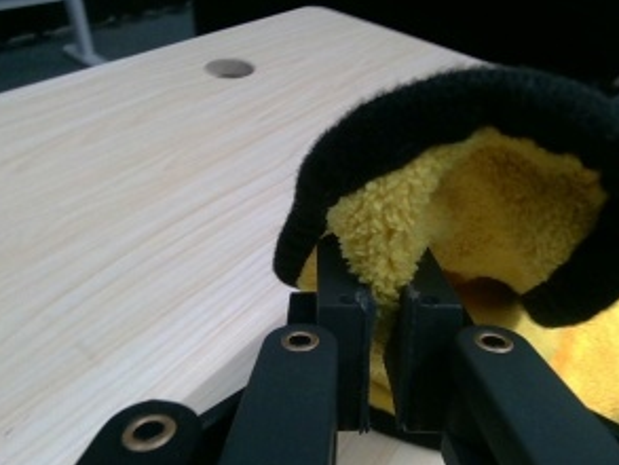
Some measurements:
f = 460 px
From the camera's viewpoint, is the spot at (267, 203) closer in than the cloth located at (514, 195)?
Nope
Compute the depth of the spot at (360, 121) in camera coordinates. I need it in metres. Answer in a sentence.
In this image, the depth of the spot at (360, 121) is roughly 0.086 metres.
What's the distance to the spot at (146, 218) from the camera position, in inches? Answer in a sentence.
The depth of the spot at (146, 218) is 11.6 inches.
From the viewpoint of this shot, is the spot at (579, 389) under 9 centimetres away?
Nope
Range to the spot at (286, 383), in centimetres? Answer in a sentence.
From the viewpoint of this photo, the spot at (286, 383) is 6.2 centimetres away.
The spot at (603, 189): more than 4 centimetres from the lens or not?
Yep
